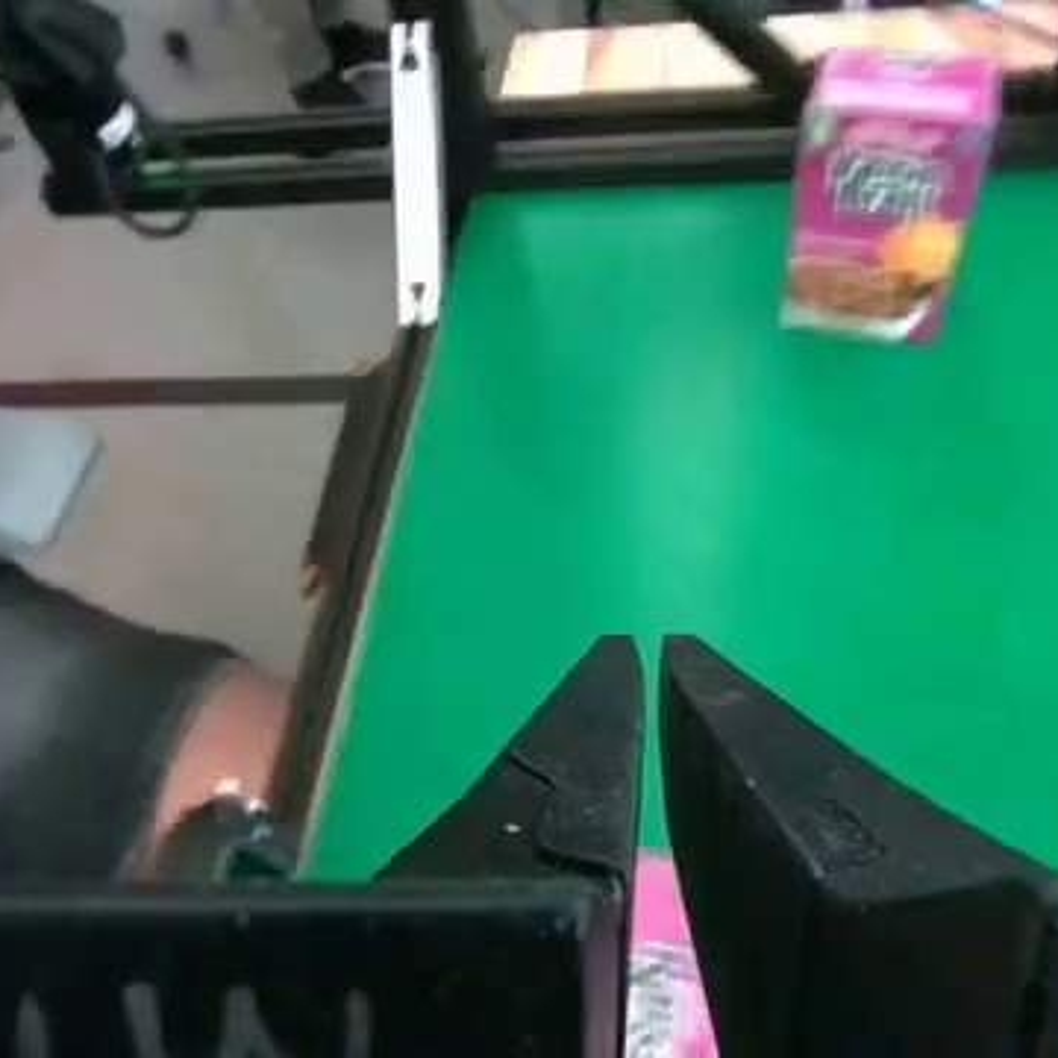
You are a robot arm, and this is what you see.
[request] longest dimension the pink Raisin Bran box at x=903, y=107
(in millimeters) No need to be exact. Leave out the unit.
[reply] 124
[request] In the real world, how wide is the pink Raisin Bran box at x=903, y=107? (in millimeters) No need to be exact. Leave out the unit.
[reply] 75
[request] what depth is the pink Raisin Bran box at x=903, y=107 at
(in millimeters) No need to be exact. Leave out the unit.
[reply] 372
